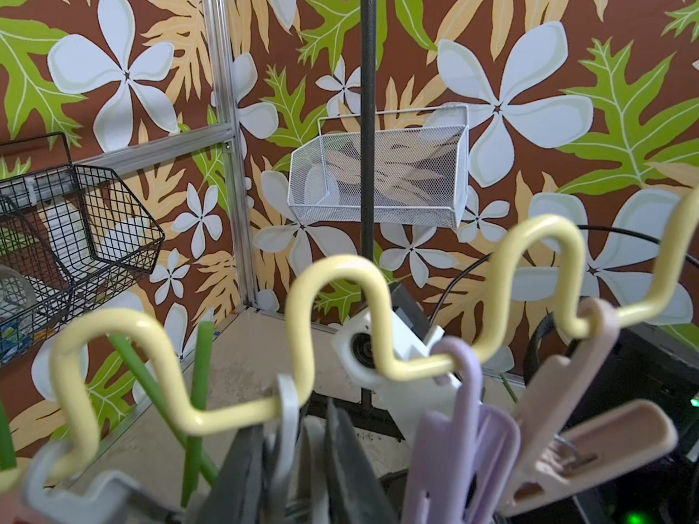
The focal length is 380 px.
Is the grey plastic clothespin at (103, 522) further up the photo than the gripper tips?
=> No.
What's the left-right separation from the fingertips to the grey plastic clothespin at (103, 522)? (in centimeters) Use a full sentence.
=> Taken left-right from the claw, the grey plastic clothespin at (103, 522) is located 4.6cm to the left.
